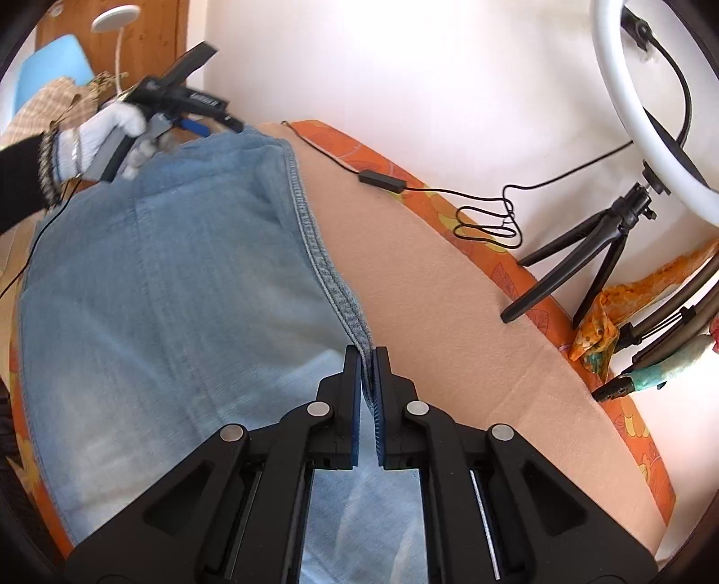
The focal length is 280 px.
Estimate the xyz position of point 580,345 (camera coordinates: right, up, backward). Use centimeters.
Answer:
(25.5, -7.2, -24.3)

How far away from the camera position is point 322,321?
0.699ft

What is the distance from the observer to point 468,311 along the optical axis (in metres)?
0.26

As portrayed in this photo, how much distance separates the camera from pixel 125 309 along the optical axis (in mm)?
173

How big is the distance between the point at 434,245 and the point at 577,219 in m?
0.18

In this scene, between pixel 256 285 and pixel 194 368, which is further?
pixel 256 285

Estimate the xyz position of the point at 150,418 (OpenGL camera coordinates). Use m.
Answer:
(-0.148, -0.094, -0.135)

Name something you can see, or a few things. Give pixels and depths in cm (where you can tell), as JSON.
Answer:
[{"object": "white ring light", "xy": [630, 107]}, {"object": "pants", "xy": [171, 287], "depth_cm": 19.5}, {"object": "black tripod", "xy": [592, 251], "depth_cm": 19.2}, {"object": "inline box", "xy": [383, 180], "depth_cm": 35.1}]

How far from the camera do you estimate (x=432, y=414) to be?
0.07 metres

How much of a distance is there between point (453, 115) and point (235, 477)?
399 mm

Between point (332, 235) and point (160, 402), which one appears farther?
point (332, 235)

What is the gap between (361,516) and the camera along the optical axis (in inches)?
5.33

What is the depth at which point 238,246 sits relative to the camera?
0.24 metres

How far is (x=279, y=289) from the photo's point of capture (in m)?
0.22

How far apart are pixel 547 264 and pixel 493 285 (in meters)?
0.09

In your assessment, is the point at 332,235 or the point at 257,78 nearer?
the point at 332,235

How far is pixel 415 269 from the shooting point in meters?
0.28

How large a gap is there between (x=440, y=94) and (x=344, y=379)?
369 millimetres
